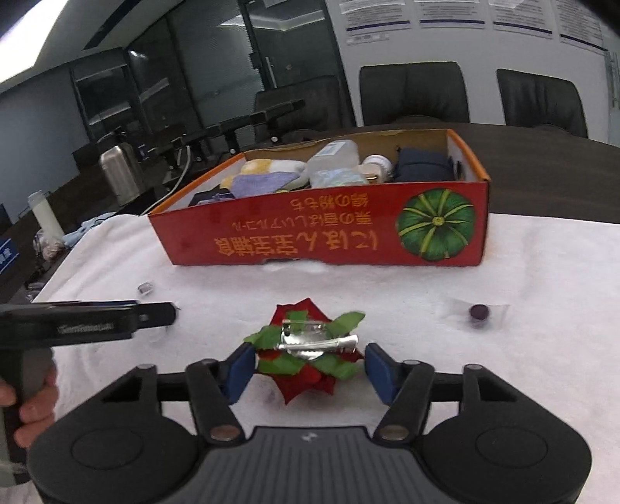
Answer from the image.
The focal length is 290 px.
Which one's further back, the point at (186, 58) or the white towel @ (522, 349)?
the point at (186, 58)

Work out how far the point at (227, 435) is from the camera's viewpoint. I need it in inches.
~2.1 inches

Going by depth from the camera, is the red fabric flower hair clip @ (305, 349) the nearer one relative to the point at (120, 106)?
yes

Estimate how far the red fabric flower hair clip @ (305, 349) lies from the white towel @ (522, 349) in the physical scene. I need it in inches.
~5.2 inches

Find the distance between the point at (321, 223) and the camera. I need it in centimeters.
~21.7 centimeters

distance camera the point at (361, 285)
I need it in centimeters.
~21.8 centimeters

